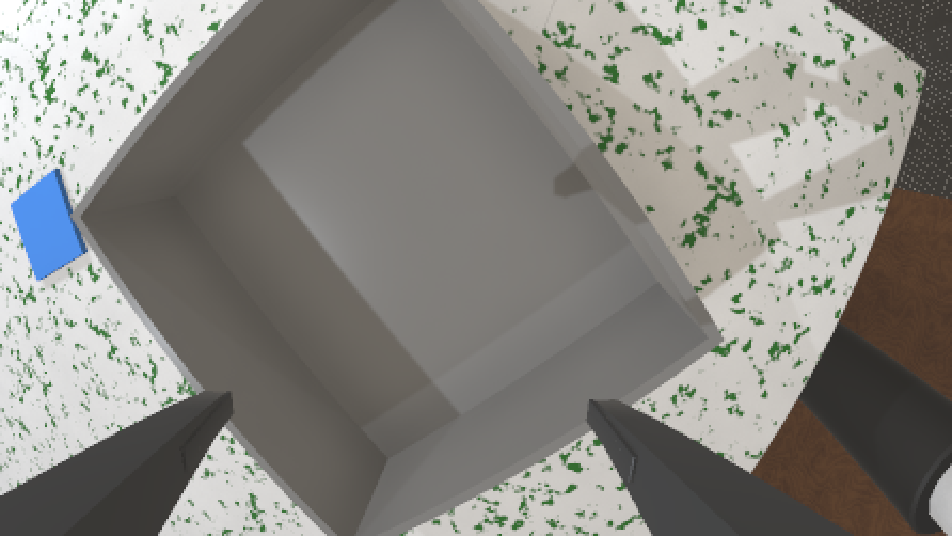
### fingertips to the tile, full move in tool frame pls
Reply in plain English.
Estimate: 0.248m left, 0.040m up and 0.174m forward.

### tcp to the bin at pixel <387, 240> along the approach axis, how far
Reply in plain English.
Approx. 0.131m.

### Teleop here — fingers closer to the spot at pixel <18, 332> or the spot at pixel <378, 103>? Reply in plain English.
Nearer: the spot at pixel <378, 103>

### How far should you strafe to line up with the bin? Reply in plain English.
0.012m left, more or less.

